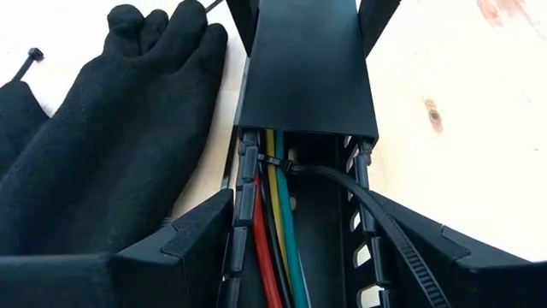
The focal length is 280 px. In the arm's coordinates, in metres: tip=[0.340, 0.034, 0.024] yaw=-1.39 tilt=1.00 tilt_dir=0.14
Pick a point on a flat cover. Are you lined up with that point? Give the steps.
Flat cover: at (306, 69)
Spot straight below the gripper: (296, 221)
Gap right in the picture ≈ 0.002 m
Gap up in the picture ≈ 0.047 m
Picture right, in the arm's axes = (cos(yaw), sin(yaw)) = (cos(-1.39), sin(-1.39)) = (0.180, -0.984)
Picture up, in the arm's axes = (-sin(yaw), cos(yaw)) = (0.984, 0.180)
Move = gap right × picture right + gap up × picture up = 0.002 × (0.180, -0.984) + 0.047 × (0.984, 0.180) = (0.047, 0.006) m
Target = tip + move = (0.340, 0.034) + (0.047, 0.006) = (0.387, 0.040) m
Length of the move = √(0.047² + 0.006²) = 0.047 m
Lined up (within 0.02 m)? 0.047 ≥ 0.02, so no
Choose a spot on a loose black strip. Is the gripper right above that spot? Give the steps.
Loose black strip: at (388, 222)
Spot straight below the gripper: (296, 221)
Gap right in the picture ≈ 0.023 m
Gap up in the picture ≈ -0.016 m
Picture right, in the arm's axes = (cos(yaw), sin(yaw)) = (cos(-1.39), sin(-1.39)) = (0.180, -0.984)
Picture up, in the arm's axes = (-sin(yaw), cos(yaw)) = (0.984, 0.180)
Move = gap right × picture right + gap up × picture up = 0.023 × (0.180, -0.984) + (-0.016) × (0.984, 0.180) = (-0.012, -0.026) m
Target = tip + move = (0.340, 0.034) + (-0.012, -0.026) = (0.328, 0.008) m
Length of the move = √((-0.012)² + (-0.026)²) = 0.029 m
Lined up (within 0.02 m)? 0.029 ≥ 0.02, so no
